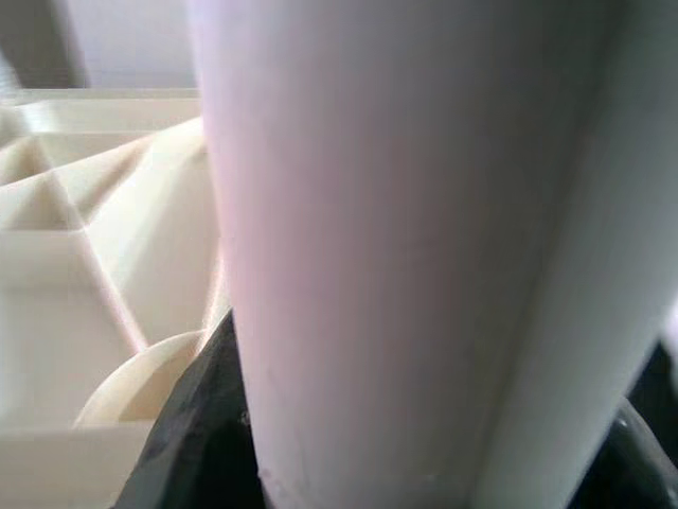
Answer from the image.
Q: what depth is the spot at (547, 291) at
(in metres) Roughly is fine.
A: 0.05 m
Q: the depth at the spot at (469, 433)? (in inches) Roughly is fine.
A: 2 in
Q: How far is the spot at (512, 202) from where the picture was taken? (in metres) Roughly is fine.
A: 0.04 m
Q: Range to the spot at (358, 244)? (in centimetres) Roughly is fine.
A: 5 cm
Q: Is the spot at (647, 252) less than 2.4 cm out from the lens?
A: no
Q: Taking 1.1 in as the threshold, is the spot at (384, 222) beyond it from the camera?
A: yes
